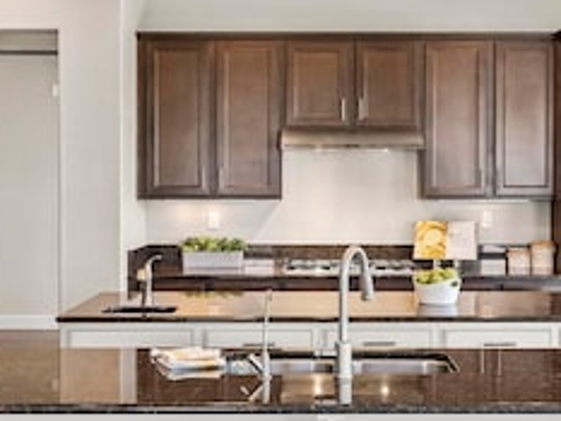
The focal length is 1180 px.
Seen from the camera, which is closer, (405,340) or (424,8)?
(405,340)

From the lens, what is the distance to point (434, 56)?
6.76 meters

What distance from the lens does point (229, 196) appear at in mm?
6877

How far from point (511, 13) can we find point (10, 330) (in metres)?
4.54

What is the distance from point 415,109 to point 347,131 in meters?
0.41

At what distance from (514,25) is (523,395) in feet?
14.5

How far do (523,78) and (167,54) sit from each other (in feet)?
6.76

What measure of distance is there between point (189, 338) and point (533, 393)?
2025mm

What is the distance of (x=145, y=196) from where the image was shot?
22.4 feet

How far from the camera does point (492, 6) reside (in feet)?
23.2

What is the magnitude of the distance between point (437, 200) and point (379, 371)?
141 inches

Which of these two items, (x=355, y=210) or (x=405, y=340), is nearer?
(x=405, y=340)

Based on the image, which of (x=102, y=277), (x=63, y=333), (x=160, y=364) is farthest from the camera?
(x=102, y=277)

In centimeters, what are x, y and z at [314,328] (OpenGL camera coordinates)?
(14, -48, -481)

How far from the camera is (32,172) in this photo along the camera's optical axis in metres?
9.18

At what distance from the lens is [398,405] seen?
9.54 ft

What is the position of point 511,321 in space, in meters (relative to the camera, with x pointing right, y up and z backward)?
(0.94, -0.45, -4.75)

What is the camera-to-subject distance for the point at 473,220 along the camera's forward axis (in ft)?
23.5

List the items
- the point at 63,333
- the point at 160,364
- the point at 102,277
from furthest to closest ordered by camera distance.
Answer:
1. the point at 102,277
2. the point at 63,333
3. the point at 160,364

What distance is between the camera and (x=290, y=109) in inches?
268

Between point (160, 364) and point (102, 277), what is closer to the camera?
point (160, 364)

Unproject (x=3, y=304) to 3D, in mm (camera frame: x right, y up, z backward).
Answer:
(-2126, -721, -9154)

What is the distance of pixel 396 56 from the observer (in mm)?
6784
